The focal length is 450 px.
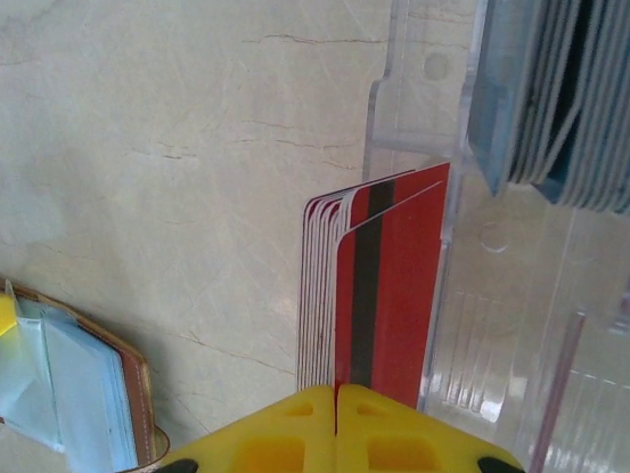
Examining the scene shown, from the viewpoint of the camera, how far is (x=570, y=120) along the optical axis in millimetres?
71

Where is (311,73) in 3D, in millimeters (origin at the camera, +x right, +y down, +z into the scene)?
(-1, -50, 138)

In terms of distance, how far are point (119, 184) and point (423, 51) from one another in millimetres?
139

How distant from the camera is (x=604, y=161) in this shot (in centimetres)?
7.1

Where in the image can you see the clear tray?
(516, 355)

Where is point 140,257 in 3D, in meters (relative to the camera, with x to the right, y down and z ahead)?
(-0.078, 0.009, 0.202)

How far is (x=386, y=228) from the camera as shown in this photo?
0.100m

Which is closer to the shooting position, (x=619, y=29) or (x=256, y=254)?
(x=619, y=29)

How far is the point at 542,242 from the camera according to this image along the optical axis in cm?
11.7

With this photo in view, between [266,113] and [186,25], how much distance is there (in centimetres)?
4.4

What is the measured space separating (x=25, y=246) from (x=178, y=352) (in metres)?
0.115

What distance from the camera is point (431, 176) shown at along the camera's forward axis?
0.112m

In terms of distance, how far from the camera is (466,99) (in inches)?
4.64

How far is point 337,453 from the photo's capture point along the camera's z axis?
0.064 metres

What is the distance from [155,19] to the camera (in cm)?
16.3

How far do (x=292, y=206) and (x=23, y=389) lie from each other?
22.4cm

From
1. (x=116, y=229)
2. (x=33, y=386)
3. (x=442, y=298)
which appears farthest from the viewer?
(x=33, y=386)
